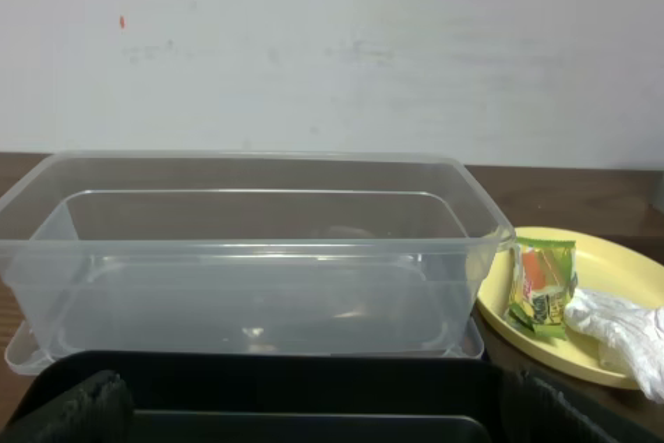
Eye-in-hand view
How far laterally do the gripper fingers have to travel to be aligned with the plate near (617,271)?
right by 27.3 cm

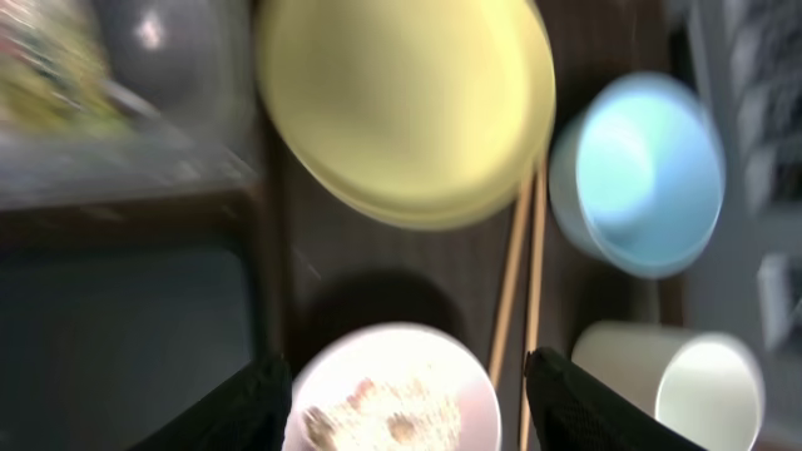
How far laterally do the gripper fingers have to travel to be aligned with the white bowl near (380,350)?
left by 1.4 cm

